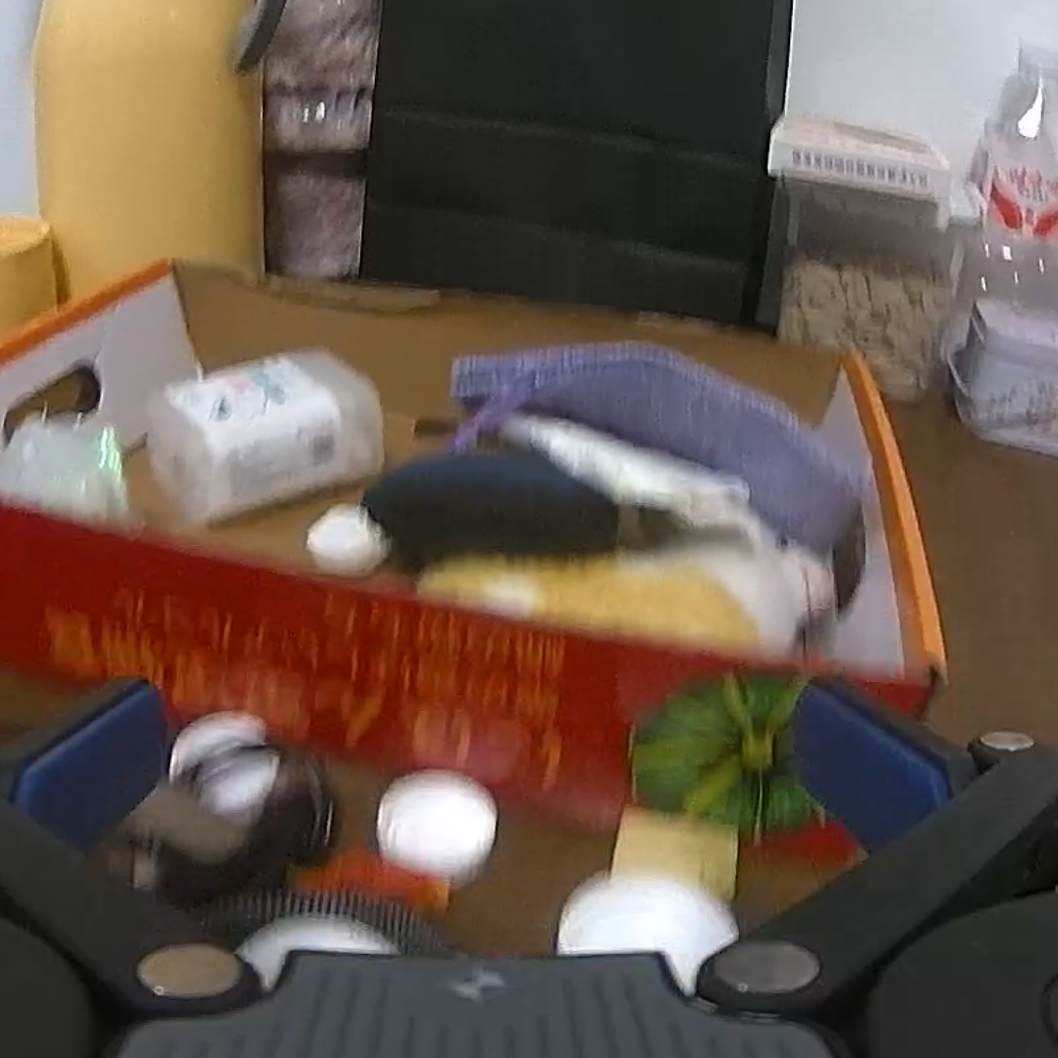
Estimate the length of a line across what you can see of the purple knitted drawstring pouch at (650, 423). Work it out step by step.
Actual span ≈ 13.4 cm
Endpoints: (452, 368), (865, 484)
Span in the image = √((865 − 452)² + (484 − 368)²) = 429 px
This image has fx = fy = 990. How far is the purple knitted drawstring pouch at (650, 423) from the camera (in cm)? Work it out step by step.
Distance from the camera = focal length × actual span ÷ span in the image = 990 × 13.4 ÷ 429 = 30.9 cm
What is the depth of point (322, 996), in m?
0.053
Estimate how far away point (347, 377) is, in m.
0.401
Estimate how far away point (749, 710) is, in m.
0.217
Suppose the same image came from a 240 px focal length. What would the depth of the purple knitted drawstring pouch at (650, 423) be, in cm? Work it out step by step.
Distance from the camera = focal length × actual span ÷ span in the image = 240 × 13.4 ÷ 429 = 7.5 cm
